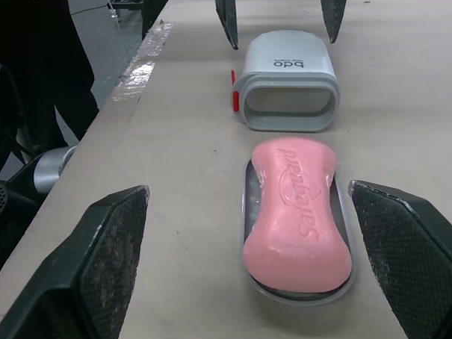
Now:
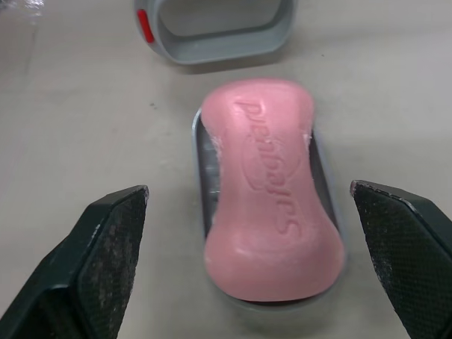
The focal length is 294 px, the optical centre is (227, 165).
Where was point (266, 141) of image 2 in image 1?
[297, 175]
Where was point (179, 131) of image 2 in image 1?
[232, 171]
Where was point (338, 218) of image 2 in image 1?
[352, 246]
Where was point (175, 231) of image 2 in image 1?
[221, 239]
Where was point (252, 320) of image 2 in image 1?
[273, 314]
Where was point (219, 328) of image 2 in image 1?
[246, 314]
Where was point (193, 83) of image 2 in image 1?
[246, 140]
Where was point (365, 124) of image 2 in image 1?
[380, 182]
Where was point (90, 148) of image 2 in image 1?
[165, 175]
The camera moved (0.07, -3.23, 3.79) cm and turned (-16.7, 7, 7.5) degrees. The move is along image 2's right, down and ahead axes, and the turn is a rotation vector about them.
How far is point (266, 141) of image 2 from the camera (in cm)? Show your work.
In image 1: (297, 175)
Lens distortion: small
Without the rotation = (297, 175) rotated by (16.7, -7, -7.5) degrees = (257, 81)
Parallax in y = 81 - 141 = -60 px
Pixels from centre = 81 - 165 = -84 px
Depth = (focal length * move down - pixels from centre * move ahead) / parallax = (294 * (-3.23) - (-84) * 3.79) / (-60) = (-949.62 - (-318.36)) / (-60) = -631.26 / (-60) = 10.5 cm
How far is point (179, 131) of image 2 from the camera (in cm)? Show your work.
In image 1: (232, 171)
Lens distortion: small
Without the rotation = (232, 171) rotated by (16.7, -7, -7.5) degrees = (190, 85)
Parallax in y = 85 - 131 = -46 px
Pixels from centre = 85 - 165 = -80 px
Depth = (focal length * move down - pixels from centre * move ahead) / parallax = (294 * (-3.23) - (-80) * 3.79) / (-46) = (-949.62 - (-303.2)) / (-46) = -646.42 / (-46) = 14.1 cm
